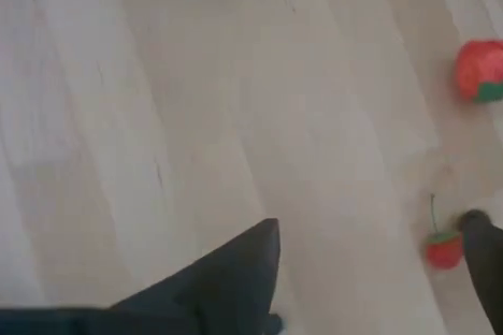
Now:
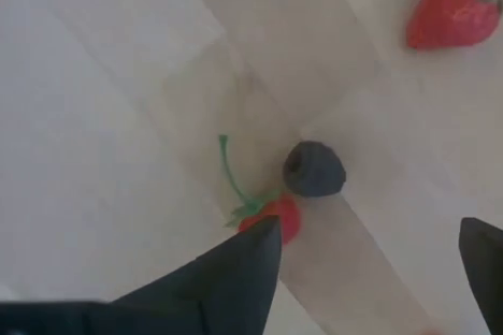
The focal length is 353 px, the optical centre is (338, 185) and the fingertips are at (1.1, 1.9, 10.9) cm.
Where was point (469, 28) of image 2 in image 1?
out of view
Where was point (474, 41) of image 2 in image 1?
out of view
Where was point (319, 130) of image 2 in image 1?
[482, 205]
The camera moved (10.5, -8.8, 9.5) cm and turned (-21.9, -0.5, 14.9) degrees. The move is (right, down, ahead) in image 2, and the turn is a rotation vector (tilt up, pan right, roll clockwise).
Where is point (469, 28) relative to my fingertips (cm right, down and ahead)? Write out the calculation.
In image 1: out of view, so can't triangulate
Depth ≈ 13.0 cm
Right of the camera = (x - centre x) * depth / focal length = (469 - 338) * 13.0 / 353 = 4.8 cm
Down from the camera = (y - centre y) * depth / focal length = (28 - 185) * 13.0 / 353 = -5.8 cm
From the fingertips = (right, down, depth) - fingertips = (4.8, -5.8, 13.0) - (1.1, 1.9, 10.9) = (3.7, -7.7, 2.1) cm
Between the fingers? no
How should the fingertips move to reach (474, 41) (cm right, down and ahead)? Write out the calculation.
In image 1: out of view, so can't triangulate
Depth ≈ 13.6 cm
Right of the camera = (x - centre x) * depth / focal length = (474 - 338) * 13.6 / 353 = 5.2 cm
Down from the camera = (y - centre y) * depth / focal length = (41 - 185) * 13.6 / 353 = -5.5 cm
From the fingertips = (right, down, depth) - fingertips = (5.2, -5.5, 13.6) - (1.1, 1.9, 10.9) = (4.1, -7.4, 2.7) cm
Between the fingers? no
